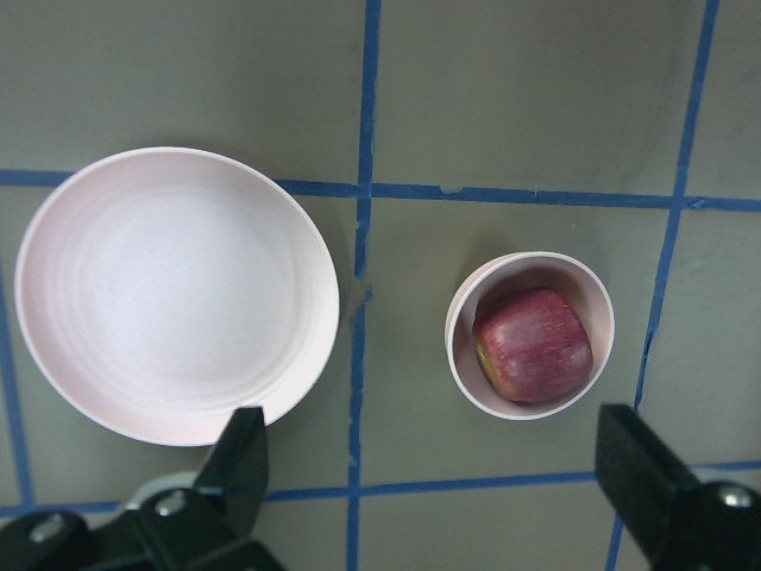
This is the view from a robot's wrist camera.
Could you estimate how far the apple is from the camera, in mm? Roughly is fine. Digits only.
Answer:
361
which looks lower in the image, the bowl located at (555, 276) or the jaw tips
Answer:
the jaw tips
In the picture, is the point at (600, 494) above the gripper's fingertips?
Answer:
no
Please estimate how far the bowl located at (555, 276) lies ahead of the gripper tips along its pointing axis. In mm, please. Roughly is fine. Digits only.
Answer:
248
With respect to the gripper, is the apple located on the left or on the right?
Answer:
right
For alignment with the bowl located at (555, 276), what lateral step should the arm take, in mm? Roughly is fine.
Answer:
102 to the right
